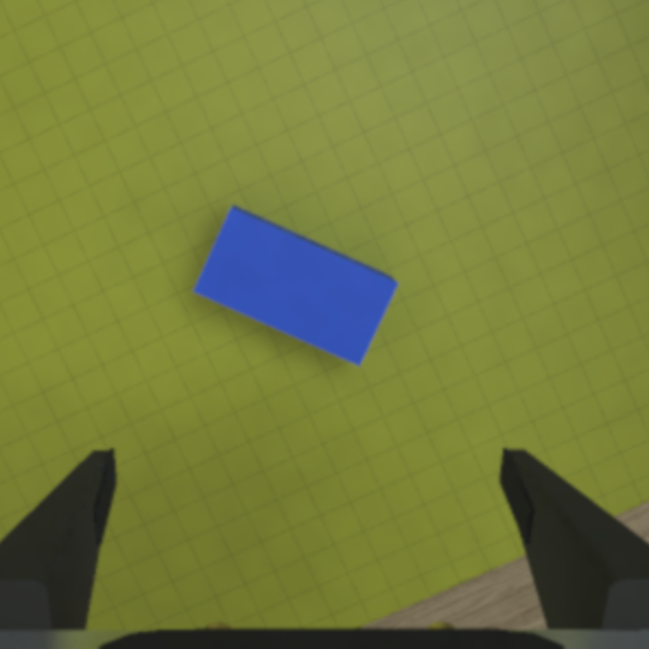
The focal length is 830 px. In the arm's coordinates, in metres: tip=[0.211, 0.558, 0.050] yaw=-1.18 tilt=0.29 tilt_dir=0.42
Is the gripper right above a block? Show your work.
Block: at (296, 285)
Where the gripper would land: (294, 359)
Gap right in the picture ≈ 0.000 m
Gap up in the picture ≈ 0.028 m
Picture right, in the arm's axes = (cos(yaw), sin(yaw)) = (cos(-1.18), sin(-1.18)) = (0.381, -0.925)
Picture up, in the arm's axes = (-sin(yaw), cos(yaw)) = (0.925, 0.381)
Move = gap right * picture right + gap up * picture up = 0.000 * (0.381, -0.925) + 0.028 * (0.925, 0.381) = (0.026, 0.011) m
Target = tip + move = (0.211, 0.558) + (0.026, 0.011) = (0.237, 0.569) m
Length of the move = sqrt(0.026^2 + 0.011^2) = 0.028 m
Lined up (within 0.02 m)? 0.028 >= 0.02, so no
